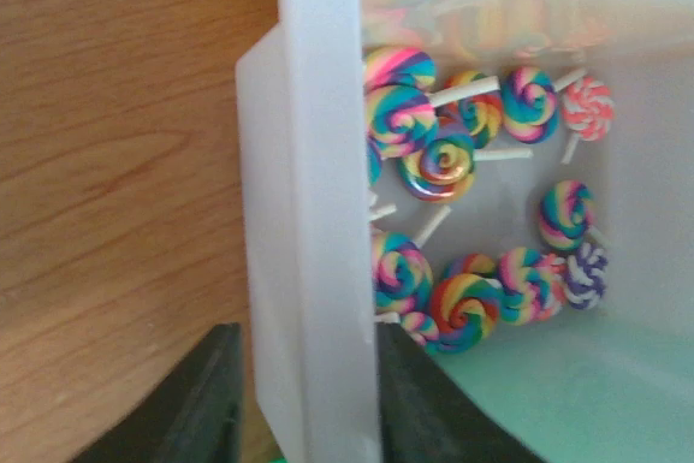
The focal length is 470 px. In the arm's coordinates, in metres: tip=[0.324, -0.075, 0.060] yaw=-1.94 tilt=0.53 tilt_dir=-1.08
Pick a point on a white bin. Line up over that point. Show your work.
White bin: at (593, 389)
Going straight down, the gripper lands at: (308, 353)
Offset right in the image ≈ 0.107 m
Offset up in the image ≈ -0.035 m
Image right, in the arm's axes = (cos(yaw), sin(yaw)) = (cos(-1.94), sin(-1.94)) = (-0.361, -0.933)
Image up, in the arm's axes = (-sin(yaw), cos(yaw)) = (0.933, -0.361)
Move = offset right × image right + offset up × image up = 0.107 × (-0.361, -0.933) + (-0.035) × (0.933, -0.361) = (-0.071, -0.087) m
Target = tip + move = (0.324, -0.075) + (-0.071, -0.087) = (0.253, -0.162) m
Length of the move = √((-0.071)² + (-0.087)²) = 0.112 m
Already lined up (within 0.02 m)? 0.112 ≥ 0.02, so no
